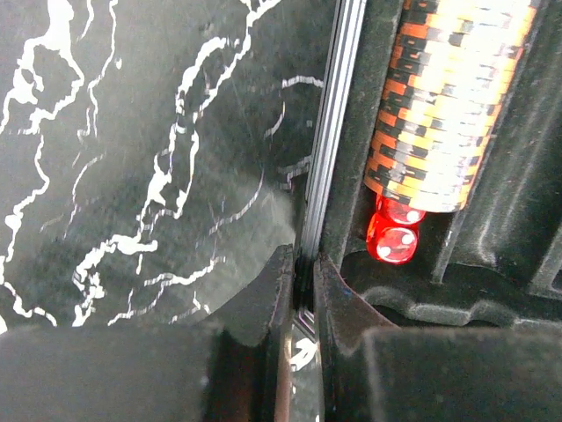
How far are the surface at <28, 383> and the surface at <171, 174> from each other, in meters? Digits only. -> 0.153
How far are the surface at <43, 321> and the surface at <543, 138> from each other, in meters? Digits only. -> 0.276
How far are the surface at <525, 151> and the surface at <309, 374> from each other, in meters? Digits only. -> 0.174
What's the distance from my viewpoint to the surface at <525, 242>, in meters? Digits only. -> 0.161
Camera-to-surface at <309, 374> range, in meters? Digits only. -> 0.235
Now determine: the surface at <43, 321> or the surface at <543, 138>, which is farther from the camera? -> surface at <43, 321>
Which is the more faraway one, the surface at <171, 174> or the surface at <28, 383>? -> surface at <171, 174>
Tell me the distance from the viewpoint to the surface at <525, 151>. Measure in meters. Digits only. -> 0.152
